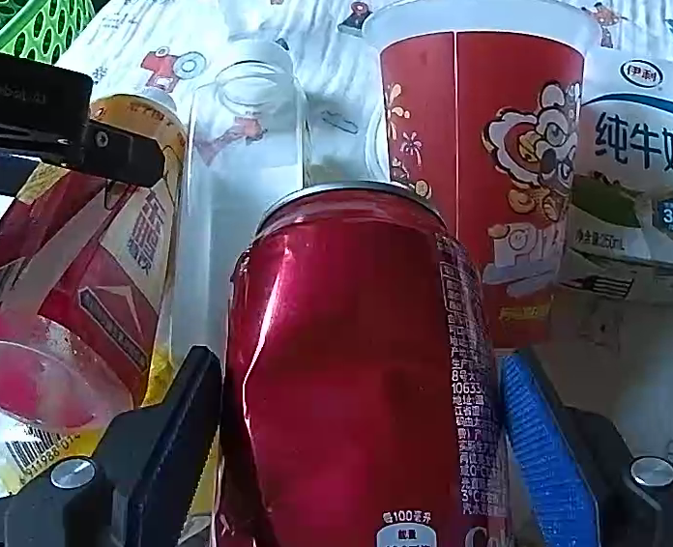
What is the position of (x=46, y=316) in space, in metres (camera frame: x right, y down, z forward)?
(-0.082, 0.014, 0.154)

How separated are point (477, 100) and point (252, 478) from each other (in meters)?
0.13

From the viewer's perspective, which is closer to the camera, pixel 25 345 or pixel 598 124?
pixel 25 345

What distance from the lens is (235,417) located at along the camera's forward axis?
10.9 cm

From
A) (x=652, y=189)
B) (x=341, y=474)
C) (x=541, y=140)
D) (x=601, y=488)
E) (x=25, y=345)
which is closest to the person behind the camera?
(x=601, y=488)

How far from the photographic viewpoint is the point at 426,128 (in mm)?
186

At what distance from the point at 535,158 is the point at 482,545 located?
124mm

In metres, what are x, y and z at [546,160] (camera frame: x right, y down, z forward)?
(0.068, -0.035, 0.181)

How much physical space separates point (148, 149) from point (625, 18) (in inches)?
10.78

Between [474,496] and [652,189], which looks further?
[652,189]

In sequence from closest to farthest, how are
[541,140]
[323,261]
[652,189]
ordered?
[323,261] → [541,140] → [652,189]

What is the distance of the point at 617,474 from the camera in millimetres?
78

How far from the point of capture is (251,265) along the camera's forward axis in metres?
0.13

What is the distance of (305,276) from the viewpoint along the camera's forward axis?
121 millimetres

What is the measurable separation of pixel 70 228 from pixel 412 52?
0.13 metres

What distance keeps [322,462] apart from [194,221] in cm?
20.4

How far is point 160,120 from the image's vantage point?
253 mm

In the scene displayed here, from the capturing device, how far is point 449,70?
0.582ft

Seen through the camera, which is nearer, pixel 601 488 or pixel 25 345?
pixel 601 488

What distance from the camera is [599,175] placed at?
8.38 inches

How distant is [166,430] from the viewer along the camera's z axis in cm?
9.6

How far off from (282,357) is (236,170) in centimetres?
19.6

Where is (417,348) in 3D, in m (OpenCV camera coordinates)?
(0.016, 0.015, 0.115)
